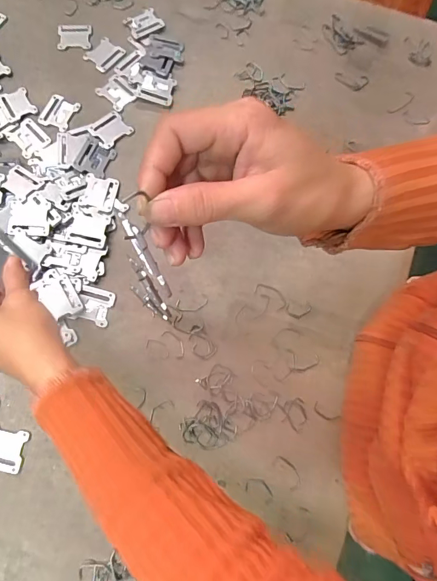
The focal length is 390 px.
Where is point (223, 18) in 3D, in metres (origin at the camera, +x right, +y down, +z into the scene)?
(0.000, -0.419, 0.603)

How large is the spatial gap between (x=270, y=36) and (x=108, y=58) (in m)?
0.25

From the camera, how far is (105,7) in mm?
566

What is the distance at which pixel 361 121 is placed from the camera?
23.25 inches

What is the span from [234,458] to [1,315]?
0.970 feet

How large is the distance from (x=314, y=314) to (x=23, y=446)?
0.37 m

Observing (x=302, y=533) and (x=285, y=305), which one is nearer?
(x=302, y=533)

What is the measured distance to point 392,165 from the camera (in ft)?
0.75

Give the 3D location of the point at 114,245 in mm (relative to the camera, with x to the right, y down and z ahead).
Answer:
(-136, -57, 474)

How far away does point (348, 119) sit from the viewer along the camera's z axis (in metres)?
0.58

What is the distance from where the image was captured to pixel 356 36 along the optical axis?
2.079 ft

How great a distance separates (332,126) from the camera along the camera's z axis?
576mm

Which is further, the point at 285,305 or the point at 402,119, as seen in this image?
the point at 402,119

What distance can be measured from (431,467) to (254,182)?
20.2 centimetres

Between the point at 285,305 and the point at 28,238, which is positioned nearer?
the point at 28,238

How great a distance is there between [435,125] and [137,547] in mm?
638

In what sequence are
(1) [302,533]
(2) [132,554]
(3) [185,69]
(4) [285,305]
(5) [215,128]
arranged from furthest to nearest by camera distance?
(3) [185,69] → (4) [285,305] → (1) [302,533] → (2) [132,554] → (5) [215,128]

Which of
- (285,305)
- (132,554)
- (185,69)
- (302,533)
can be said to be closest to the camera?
(132,554)

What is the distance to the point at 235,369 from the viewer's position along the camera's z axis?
0.46 m

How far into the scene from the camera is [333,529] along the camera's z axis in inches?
16.96

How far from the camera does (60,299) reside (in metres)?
0.43

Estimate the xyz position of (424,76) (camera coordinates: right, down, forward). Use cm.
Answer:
(29.5, -32.1, 63.9)
